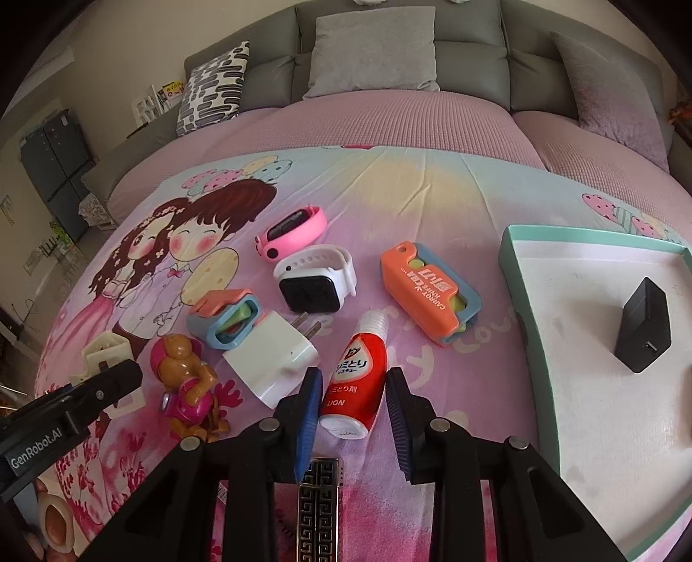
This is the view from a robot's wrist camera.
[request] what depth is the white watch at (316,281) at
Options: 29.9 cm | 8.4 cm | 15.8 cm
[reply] 15.8 cm
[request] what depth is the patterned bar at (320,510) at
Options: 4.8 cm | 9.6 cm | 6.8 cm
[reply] 9.6 cm
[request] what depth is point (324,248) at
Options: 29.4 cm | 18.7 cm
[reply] 18.7 cm
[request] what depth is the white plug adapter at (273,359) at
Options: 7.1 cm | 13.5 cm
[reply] 13.5 cm
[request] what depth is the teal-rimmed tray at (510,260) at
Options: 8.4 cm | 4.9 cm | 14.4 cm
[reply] 14.4 cm
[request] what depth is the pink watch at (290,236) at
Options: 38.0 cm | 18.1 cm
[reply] 18.1 cm
